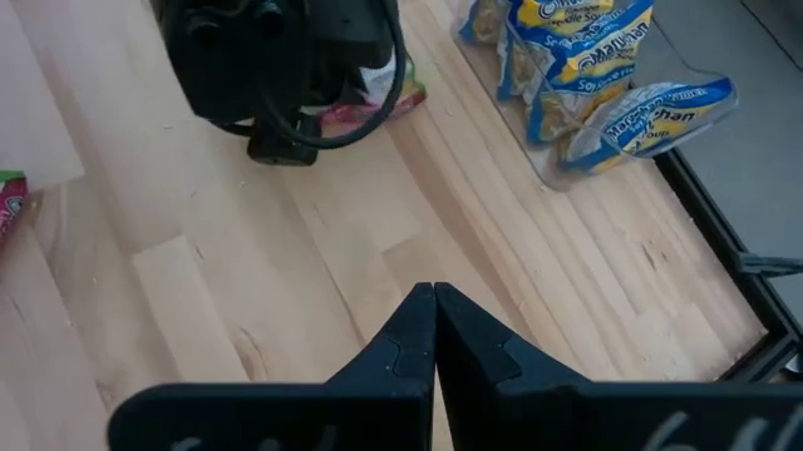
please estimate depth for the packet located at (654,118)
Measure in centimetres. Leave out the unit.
36.6
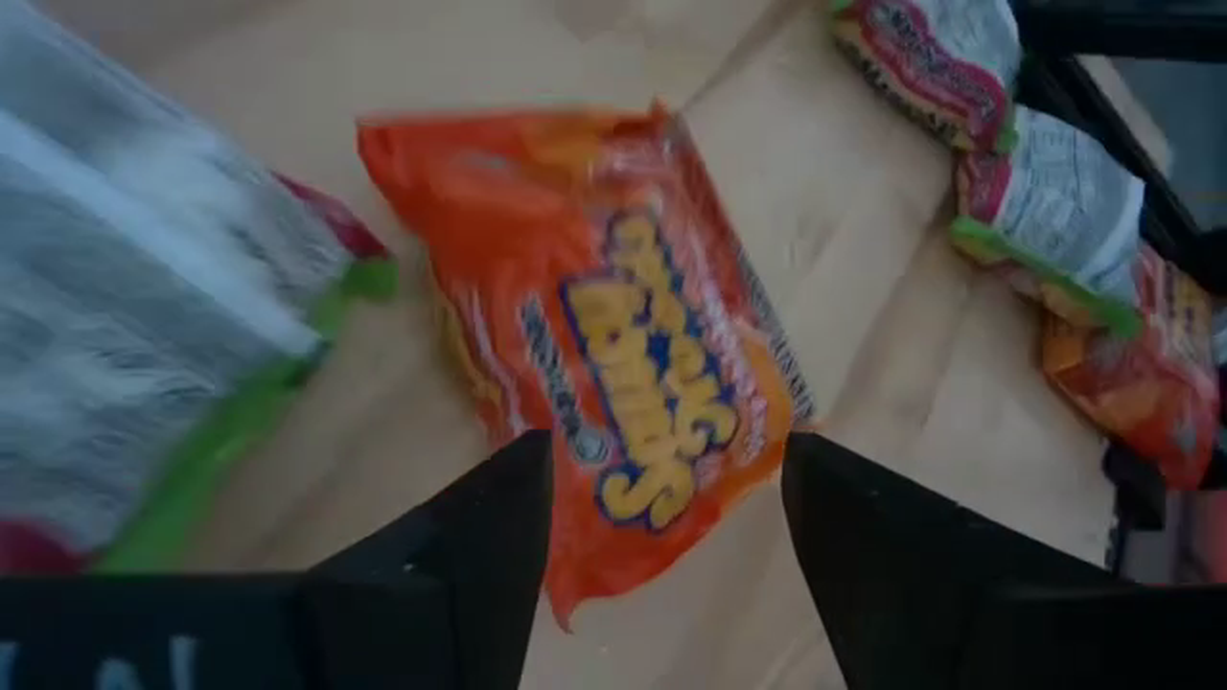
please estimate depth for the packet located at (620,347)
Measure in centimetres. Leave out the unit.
17.2
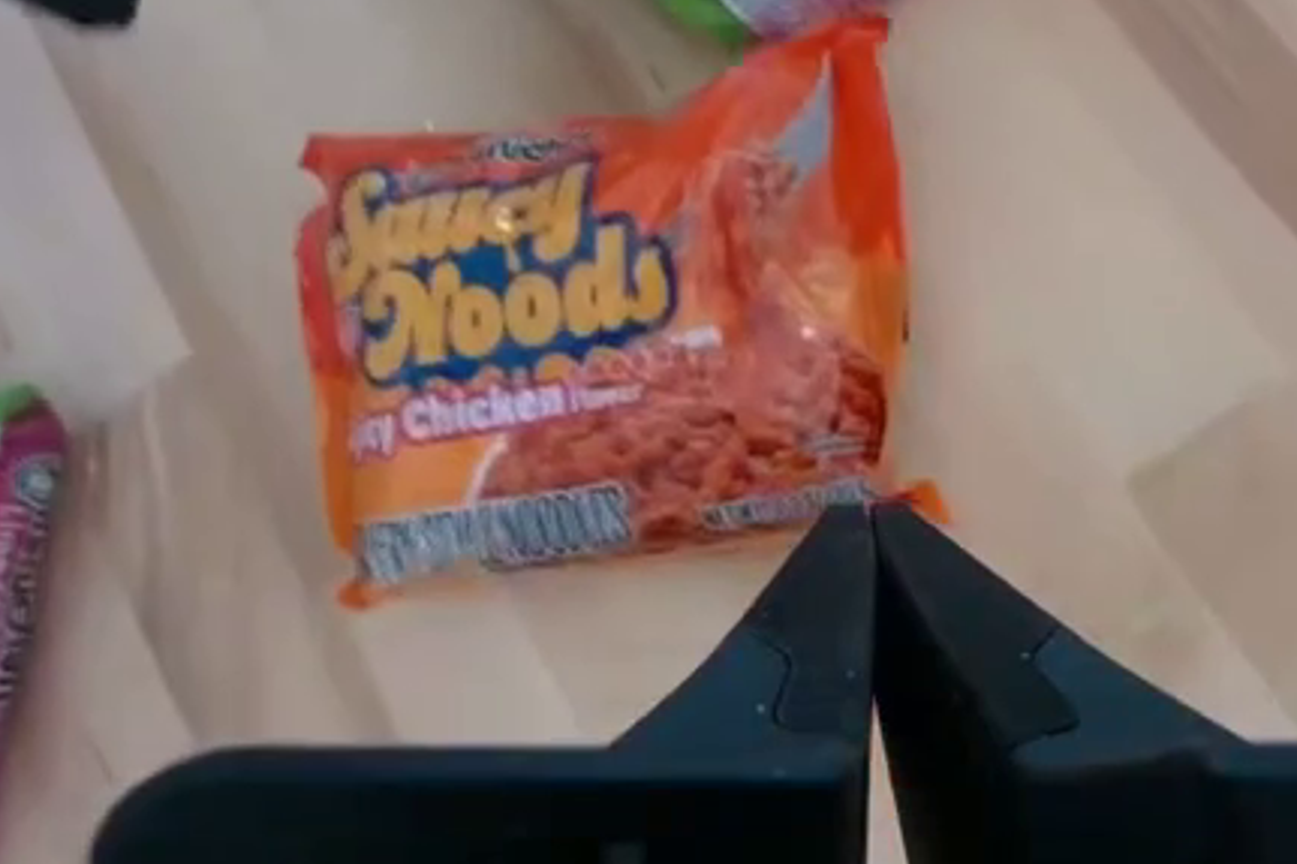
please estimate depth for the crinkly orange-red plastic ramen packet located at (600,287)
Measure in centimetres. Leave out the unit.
20.3
